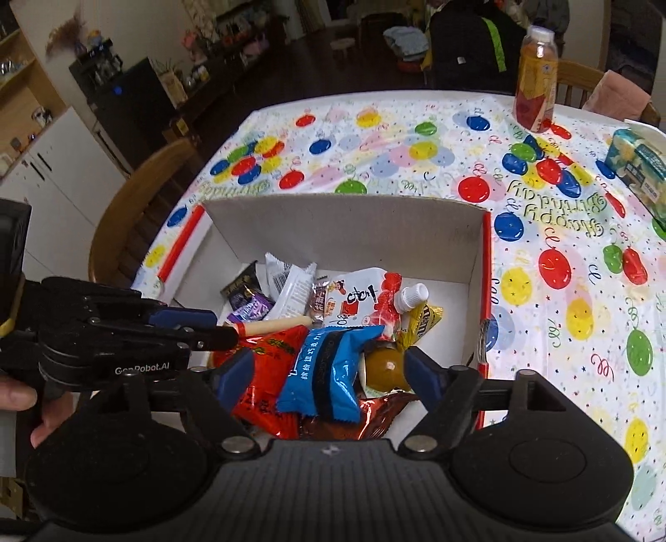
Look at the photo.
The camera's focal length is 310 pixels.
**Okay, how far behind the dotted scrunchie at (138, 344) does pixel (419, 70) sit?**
no dotted scrunchie in this image

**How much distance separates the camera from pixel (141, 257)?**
0.622 meters

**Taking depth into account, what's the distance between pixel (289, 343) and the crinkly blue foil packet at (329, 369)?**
0.060 meters

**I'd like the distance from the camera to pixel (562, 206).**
0.319 meters

